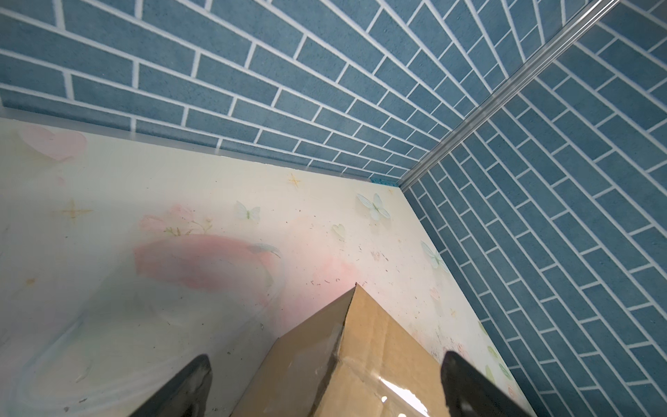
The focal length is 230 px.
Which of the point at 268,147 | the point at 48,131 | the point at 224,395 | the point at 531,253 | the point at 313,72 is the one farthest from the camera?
the point at 531,253

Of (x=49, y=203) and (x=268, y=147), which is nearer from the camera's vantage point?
(x=49, y=203)

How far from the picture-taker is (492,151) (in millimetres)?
678

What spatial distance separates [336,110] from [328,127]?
0.042 metres

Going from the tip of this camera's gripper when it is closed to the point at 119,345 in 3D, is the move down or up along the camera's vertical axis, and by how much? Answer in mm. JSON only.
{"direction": "down", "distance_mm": 52}

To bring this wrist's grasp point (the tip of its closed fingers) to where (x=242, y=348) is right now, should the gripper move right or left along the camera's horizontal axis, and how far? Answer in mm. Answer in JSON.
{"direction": "left", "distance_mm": 96}

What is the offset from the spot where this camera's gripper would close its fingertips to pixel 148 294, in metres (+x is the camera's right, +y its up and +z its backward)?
(-0.189, -0.016, -0.159)

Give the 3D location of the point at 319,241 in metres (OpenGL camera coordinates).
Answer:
(-0.011, -0.024, -0.446)

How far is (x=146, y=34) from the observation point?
0.913ft

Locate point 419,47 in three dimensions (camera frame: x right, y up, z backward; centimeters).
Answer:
(17.8, 31.5, -43.6)

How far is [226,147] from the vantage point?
1.489 feet

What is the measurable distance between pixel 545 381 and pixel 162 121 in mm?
1006

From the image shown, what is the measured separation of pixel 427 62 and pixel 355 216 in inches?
12.97

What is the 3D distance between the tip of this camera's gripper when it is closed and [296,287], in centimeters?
27.6

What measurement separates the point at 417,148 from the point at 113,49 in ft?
2.337

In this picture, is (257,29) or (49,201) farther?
(257,29)

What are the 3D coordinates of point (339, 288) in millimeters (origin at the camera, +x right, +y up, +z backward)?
(27, -100, -415)

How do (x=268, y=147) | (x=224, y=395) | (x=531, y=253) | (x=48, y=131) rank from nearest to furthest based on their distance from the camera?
1. (x=224, y=395)
2. (x=48, y=131)
3. (x=268, y=147)
4. (x=531, y=253)

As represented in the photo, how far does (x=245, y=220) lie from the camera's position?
0.374 meters

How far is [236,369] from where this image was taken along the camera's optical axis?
0.863 feet

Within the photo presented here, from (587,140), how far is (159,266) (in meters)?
0.875

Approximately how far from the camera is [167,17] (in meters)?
0.273

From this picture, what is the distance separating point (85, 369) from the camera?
0.658 feet

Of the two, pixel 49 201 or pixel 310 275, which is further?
pixel 310 275

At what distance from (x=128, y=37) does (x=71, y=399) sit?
350 mm

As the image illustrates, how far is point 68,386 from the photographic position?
0.625 feet

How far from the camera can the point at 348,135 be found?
0.558 metres
